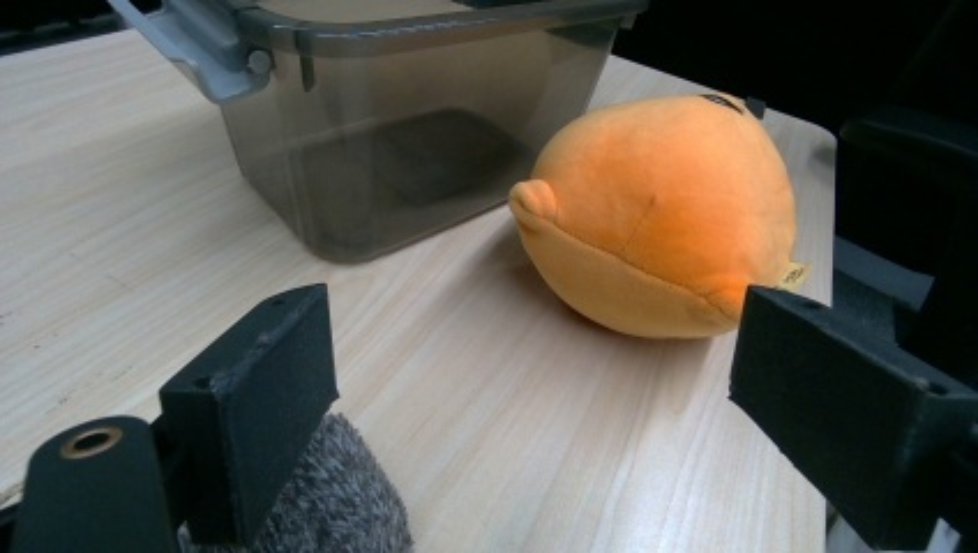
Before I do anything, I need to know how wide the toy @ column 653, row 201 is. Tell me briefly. Best guess: 12.8 cm.
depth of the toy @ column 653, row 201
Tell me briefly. I'd estimate 20.1 cm.
